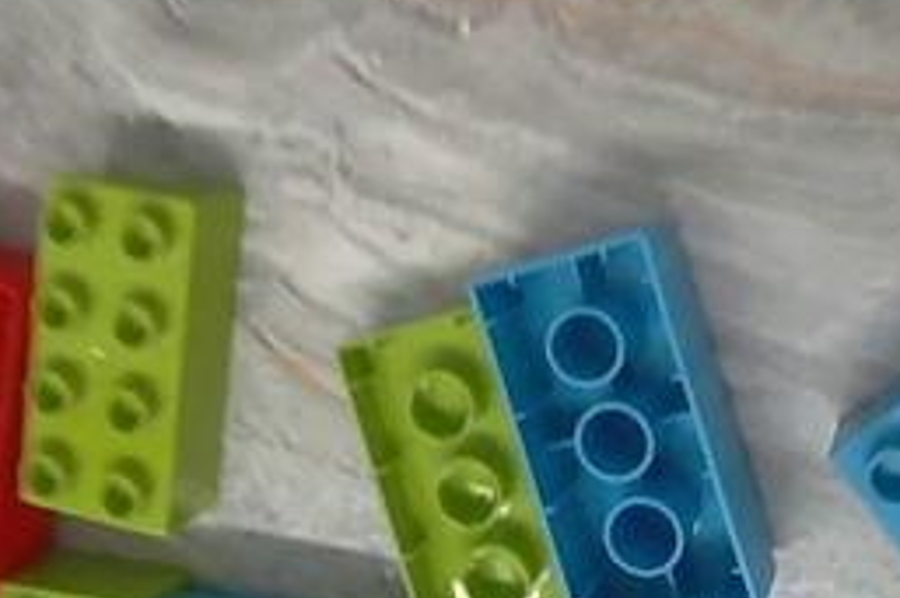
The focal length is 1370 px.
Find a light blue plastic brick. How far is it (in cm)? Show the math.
Location: (600, 330)
Opposite edges: (529, 473), (729, 411)
Size in the image = sqrt((729 - 529)**2 + (473 - 411)**2) = 209 px
Real size ~ 3.4 cm
Depth = focal length * real size / size in the image = 1370 * 3.4 / 209 = 22.3 cm
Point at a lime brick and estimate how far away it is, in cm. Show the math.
Location: (131, 260)
Opposite edges: (118, 524), (143, 186)
Size in the image = sqrt((143 - 118)**2 + (524 - 186)**2) = 339 px
Real size ~ 6.3 cm
Depth = focal length * real size / size in the image = 1370 * 6.3 / 339 = 25.5 cm
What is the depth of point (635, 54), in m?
0.236
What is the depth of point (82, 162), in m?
0.270
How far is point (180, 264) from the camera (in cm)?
24.3
